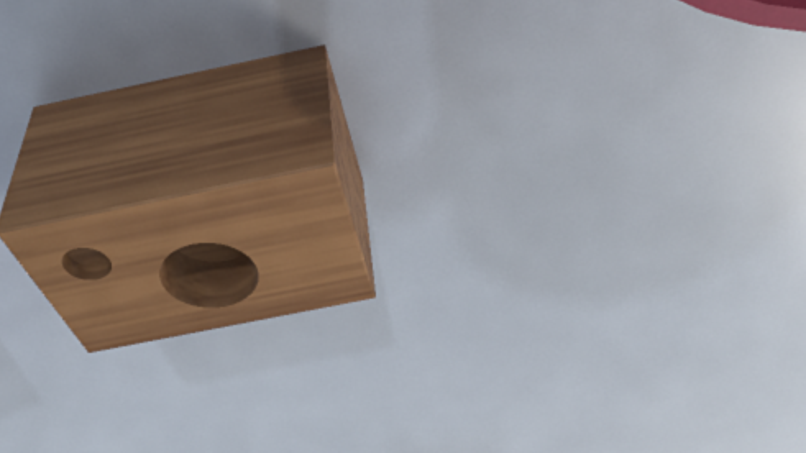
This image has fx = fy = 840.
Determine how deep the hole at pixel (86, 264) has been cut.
about 0.4 centimeters
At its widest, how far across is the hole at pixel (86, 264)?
about 1.0 centimeters
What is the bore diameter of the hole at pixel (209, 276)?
about 2.0 centimeters
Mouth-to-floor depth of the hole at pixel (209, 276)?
about 1.4 centimeters
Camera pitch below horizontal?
about 45 deg
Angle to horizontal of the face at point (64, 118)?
about 90 deg
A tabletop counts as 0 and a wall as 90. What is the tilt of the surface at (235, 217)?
about 0 deg
